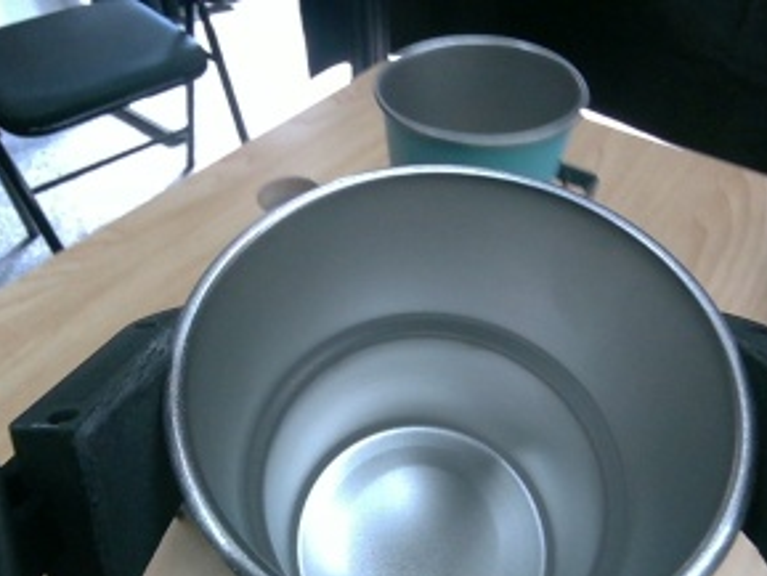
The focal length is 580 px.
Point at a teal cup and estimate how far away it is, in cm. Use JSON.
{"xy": [481, 110], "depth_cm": 27.4}
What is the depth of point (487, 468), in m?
0.128
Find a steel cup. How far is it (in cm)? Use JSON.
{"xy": [460, 410], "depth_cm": 13.1}
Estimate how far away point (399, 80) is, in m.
0.249
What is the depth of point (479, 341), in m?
0.123
